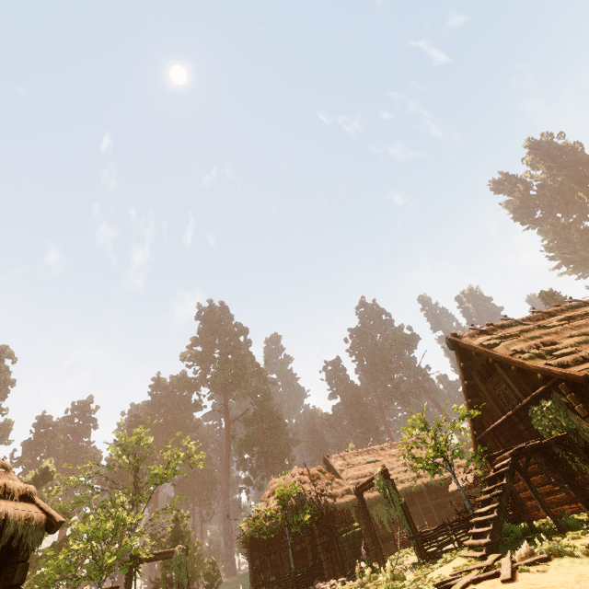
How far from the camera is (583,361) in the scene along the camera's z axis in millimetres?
10312

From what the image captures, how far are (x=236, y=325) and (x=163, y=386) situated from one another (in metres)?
21.2

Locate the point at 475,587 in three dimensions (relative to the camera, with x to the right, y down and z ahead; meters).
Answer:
(4.06, 6.59, 6.62)

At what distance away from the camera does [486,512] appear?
9938 millimetres

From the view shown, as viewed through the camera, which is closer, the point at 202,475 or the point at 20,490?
the point at 20,490

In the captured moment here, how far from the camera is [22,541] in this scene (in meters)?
6.01

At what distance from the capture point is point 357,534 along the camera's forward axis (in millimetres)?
15641

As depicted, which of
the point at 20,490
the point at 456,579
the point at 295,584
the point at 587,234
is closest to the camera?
the point at 20,490

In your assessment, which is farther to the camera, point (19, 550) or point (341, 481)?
point (341, 481)

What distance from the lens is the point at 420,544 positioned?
39.7ft

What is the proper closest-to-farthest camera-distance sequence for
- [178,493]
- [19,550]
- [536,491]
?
[19,550] < [536,491] < [178,493]

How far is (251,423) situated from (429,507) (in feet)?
141

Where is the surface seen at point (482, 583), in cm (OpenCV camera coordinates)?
(426, 653, 667)

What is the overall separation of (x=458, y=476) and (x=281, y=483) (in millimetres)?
12749

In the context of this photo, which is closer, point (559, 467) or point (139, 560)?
point (559, 467)

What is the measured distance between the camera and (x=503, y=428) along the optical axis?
13.6m

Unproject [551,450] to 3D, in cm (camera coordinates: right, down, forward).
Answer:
(984, 597, 1127)

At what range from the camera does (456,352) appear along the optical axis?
1559 centimetres

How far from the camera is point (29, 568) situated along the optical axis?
24.9 m

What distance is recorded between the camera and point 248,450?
54.6 metres

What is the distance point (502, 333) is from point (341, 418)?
197 feet

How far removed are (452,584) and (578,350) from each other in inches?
372

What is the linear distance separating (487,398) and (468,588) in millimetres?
10078
